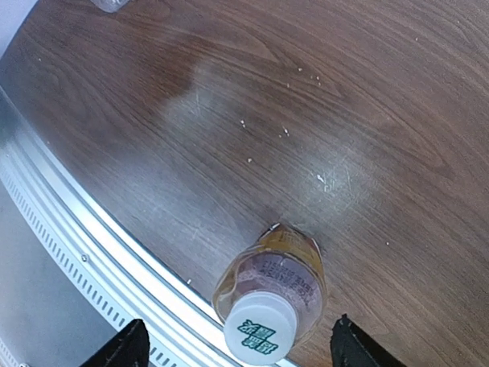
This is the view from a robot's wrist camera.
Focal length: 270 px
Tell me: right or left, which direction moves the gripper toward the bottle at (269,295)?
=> Right
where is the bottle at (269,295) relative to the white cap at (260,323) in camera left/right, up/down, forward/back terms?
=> Right 0.2 inches, then up 0.4 inches, then forward 0.3 inches
